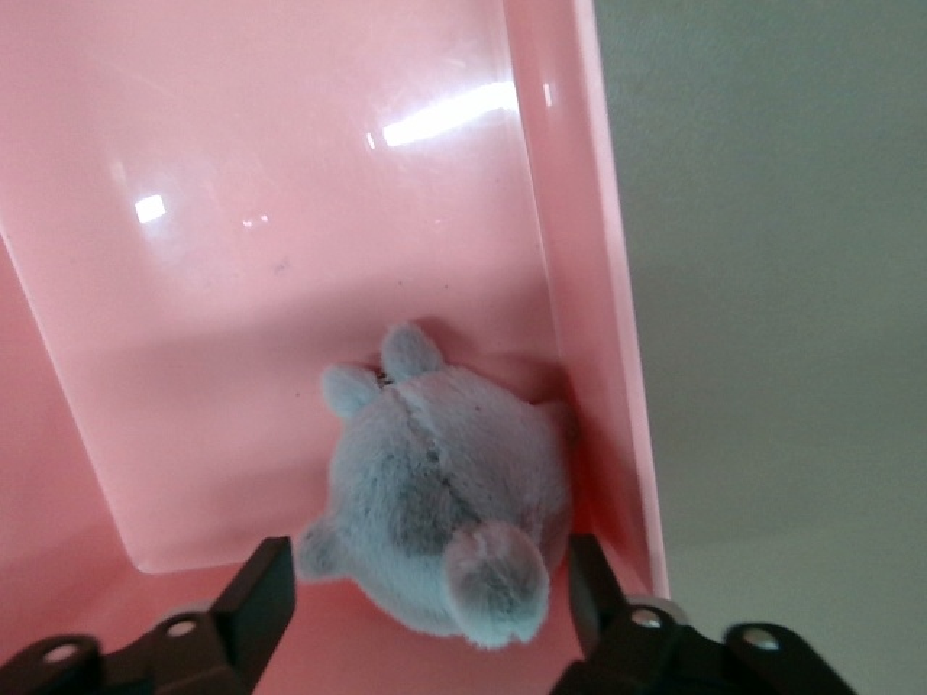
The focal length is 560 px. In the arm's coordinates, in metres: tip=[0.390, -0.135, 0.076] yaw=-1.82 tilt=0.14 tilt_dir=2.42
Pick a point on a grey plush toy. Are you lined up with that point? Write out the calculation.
Grey plush toy: pixel (445, 520)
Going straight down, the gripper lands at: (431, 544)
Gap right in the picture ≈ 0.003 m
Gap up in the picture ≈ 0.007 m
Picture right, in the arm's axes = (cos(yaw), sin(yaw)) = (cos(-1.82), sin(-1.82)) = (-0.247, -0.969)
Picture up, in the arm's axes = (-sin(yaw), cos(yaw)) = (0.969, -0.247)
Move = gap right × picture right + gap up × picture up = 0.003 × (-0.247, -0.969) + 0.007 × (0.969, -0.247) = (0.006, -0.005) m
New position = tip + move = (0.390, -0.135) + (0.006, -0.005) = (0.396, -0.140) m
Distance to move = √(0.006² + (-0.005)²) = 0.008 m
Lined up (within 0.02 m)? 0.008 < 0.02, so yes
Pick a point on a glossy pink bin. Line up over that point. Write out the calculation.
Glossy pink bin: pixel (246, 187)
Going straight down, the gripper lands at: (431, 544)
Gap right in the picture ≈ -0.080 m
Gap up in the picture ≈ 0.108 m
Picture right, in the arm's axes = (cos(yaw), sin(yaw)) = (cos(-1.82), sin(-1.82)) = (-0.247, -0.969)
Picture up, in the arm's axes = (-sin(yaw), cos(yaw)) = (0.969, -0.247)
Move = gap right × picture right + gap up × picture up = -0.080 × (-0.247, -0.969) + 0.108 × (0.969, -0.247) = (0.124, 0.051) m
New position = tip + move = (0.390, -0.135) + (0.124, 0.051) = (0.514, -0.084) m
Distance to move = √(0.124² + 0.051²) = 0.134 m
Lined up before the move (within 0.02 m)? 0.134 ≥ 0.02, so no
